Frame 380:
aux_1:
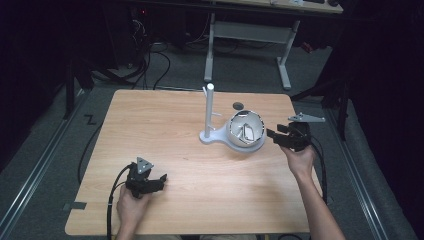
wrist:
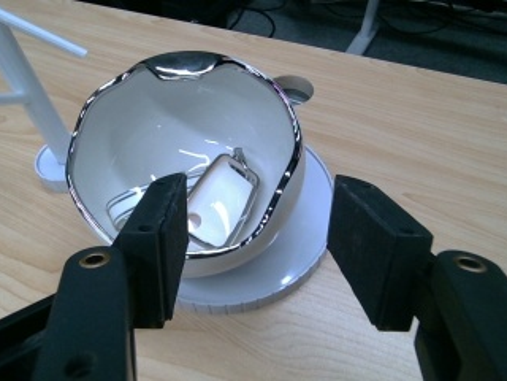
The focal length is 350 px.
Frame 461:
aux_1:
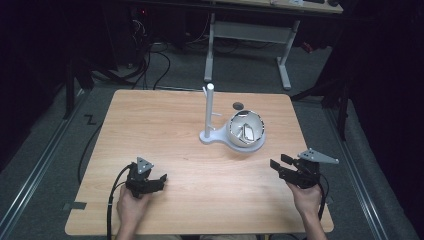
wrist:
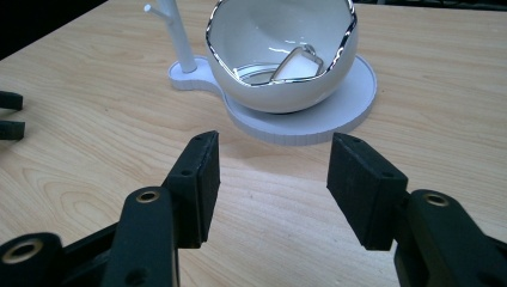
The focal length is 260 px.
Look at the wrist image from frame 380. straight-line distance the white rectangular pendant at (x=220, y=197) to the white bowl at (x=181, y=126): 61 mm
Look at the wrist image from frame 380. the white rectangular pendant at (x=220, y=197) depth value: 227 mm
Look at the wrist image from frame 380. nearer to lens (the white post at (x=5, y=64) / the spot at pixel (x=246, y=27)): the white post at (x=5, y=64)
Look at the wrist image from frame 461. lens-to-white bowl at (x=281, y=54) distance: 280 mm
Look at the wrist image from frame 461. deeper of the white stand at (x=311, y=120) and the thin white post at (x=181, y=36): the thin white post
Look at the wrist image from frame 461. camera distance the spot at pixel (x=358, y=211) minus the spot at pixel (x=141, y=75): -294 mm
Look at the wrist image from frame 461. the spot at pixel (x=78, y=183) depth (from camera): 261 mm
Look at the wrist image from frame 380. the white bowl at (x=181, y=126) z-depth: 244 mm
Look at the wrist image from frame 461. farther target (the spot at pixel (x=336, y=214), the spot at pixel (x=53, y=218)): the spot at pixel (x=53, y=218)
